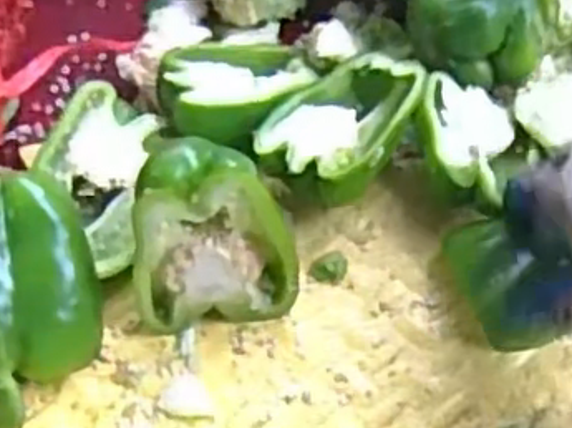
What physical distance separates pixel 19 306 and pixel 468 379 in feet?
0.732

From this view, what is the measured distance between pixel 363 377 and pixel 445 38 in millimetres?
191

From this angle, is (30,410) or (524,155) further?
(524,155)

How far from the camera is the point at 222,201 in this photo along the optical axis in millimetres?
464

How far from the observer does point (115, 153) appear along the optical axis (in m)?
0.543

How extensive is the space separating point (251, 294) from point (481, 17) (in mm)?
194

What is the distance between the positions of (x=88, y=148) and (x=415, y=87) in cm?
17.5

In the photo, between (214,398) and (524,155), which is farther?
(524,155)

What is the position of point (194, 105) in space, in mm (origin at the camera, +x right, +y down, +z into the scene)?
(-47, -56, 534)

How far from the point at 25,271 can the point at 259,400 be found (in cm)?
12.9

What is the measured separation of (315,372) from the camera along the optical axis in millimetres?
501

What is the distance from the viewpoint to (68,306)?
1.651 feet

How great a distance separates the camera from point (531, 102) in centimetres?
54.8

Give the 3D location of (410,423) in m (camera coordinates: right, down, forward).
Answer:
(0.061, 0.103, 0.483)

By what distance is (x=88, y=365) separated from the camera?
0.512 m

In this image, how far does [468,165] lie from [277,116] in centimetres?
10.6

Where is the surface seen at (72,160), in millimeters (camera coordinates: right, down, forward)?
(-110, -27, 537)

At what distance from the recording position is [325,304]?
1.713 ft

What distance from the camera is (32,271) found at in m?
0.498

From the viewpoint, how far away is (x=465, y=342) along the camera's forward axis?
50.4cm
